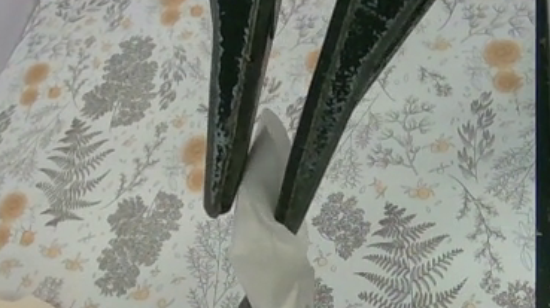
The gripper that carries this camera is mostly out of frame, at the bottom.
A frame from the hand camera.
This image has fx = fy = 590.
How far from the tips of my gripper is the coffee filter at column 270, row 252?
4.2 cm
